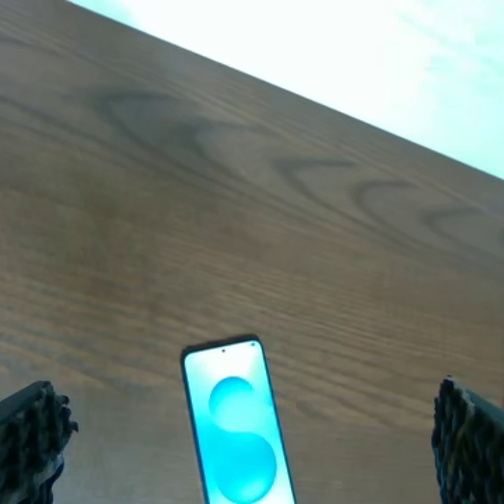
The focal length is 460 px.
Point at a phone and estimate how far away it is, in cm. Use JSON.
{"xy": [244, 466], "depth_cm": 37.3}
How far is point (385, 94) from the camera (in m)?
0.52
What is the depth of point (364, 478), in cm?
42.2
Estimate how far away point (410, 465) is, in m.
0.45
